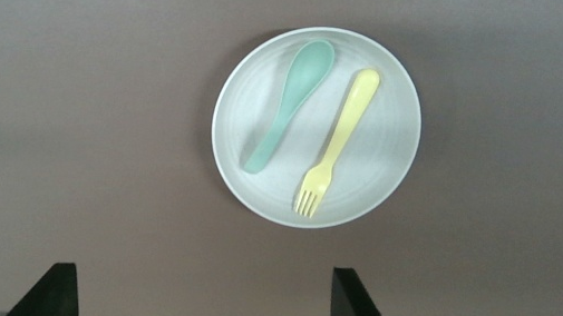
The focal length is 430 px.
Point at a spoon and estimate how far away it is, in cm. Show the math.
Position in the image: (288, 108)
Edges: (257, 173), (323, 41)
Apparent size = √((323 − 257)² + (173 − 41)²) = 148 px
Real size ≈ 14.5 cm
Distance from the camera = focal length × real size / apparent size = 430 × 14.5 / 148 = 42.1 cm
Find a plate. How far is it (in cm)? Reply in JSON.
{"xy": [387, 159], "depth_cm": 43.3}
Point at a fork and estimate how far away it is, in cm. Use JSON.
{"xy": [335, 148], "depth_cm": 42.9}
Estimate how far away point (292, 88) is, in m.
0.409
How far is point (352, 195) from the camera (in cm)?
44.6
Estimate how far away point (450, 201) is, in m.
0.456
